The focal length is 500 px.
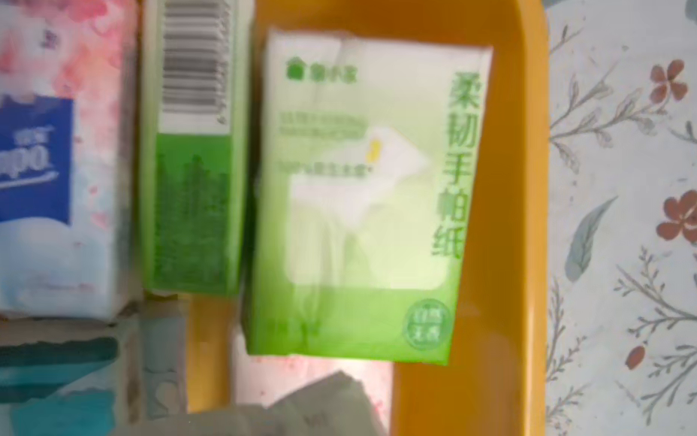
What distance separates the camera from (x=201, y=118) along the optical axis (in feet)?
0.376

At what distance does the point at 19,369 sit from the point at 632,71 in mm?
219

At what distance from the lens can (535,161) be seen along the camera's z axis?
126mm

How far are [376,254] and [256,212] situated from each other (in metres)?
0.029

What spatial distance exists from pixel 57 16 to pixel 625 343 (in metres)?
0.216

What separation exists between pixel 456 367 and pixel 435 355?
0.017 m

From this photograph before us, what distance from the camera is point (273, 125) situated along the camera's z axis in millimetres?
111

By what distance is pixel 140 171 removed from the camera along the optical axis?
0.377 feet

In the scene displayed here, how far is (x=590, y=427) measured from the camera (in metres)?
0.214

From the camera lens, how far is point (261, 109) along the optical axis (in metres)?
0.112

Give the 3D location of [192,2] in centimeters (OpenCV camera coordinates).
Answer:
(-3.6, -4.6, 11.3)

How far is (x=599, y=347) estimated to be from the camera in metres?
0.213

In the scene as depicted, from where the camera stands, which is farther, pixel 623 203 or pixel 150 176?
pixel 623 203

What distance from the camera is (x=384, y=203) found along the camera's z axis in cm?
11.9

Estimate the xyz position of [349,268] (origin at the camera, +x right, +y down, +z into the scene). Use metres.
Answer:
(-0.001, 0.011, 0.119)

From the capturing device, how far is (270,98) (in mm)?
110

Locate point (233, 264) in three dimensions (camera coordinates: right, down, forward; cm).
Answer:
(-2.8, 1.1, 12.0)

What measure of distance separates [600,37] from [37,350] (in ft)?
0.678

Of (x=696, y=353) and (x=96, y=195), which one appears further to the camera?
(x=696, y=353)
